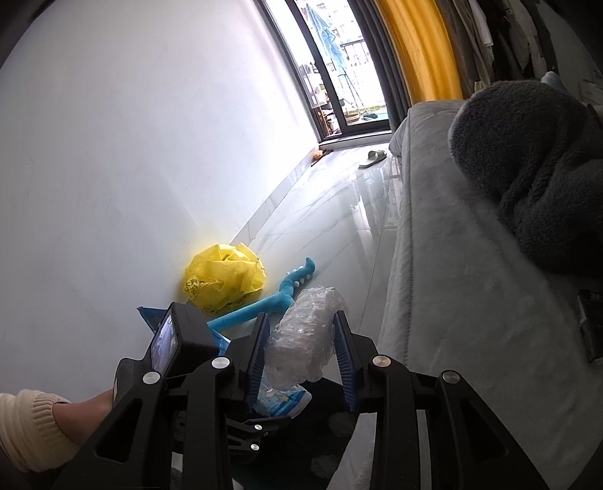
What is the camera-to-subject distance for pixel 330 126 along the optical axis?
2.134 meters

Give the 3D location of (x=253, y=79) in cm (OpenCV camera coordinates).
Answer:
(-32.7, -114.5, 131.5)

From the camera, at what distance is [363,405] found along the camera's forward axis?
0.059 meters

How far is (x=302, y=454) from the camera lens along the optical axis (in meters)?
0.395

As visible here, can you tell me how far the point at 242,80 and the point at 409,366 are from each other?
164.6 cm

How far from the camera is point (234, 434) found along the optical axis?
0.495 ft

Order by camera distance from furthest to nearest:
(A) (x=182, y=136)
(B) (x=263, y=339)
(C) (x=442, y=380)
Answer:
(A) (x=182, y=136) > (B) (x=263, y=339) > (C) (x=442, y=380)

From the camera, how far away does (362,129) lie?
1981 millimetres

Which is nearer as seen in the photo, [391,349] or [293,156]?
[391,349]

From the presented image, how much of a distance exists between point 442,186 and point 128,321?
1.017 meters

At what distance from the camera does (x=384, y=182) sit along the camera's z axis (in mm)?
1267

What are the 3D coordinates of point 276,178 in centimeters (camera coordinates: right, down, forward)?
(-16.9, -44.1, 153.6)

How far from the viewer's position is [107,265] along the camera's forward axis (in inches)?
24.92

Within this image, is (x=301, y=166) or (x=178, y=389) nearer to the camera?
(x=178, y=389)

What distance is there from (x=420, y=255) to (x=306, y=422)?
49.5cm

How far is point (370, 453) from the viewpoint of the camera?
0.363 ft

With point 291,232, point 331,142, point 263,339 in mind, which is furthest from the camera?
point 331,142

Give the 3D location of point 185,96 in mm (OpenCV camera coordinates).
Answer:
(-560, -729, 888)

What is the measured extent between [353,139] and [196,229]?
5.070 ft

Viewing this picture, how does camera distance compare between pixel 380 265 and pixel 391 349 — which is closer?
pixel 391 349

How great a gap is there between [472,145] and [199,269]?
3.151ft

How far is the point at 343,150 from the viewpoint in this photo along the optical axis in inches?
75.54

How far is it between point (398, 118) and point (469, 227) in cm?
161.6
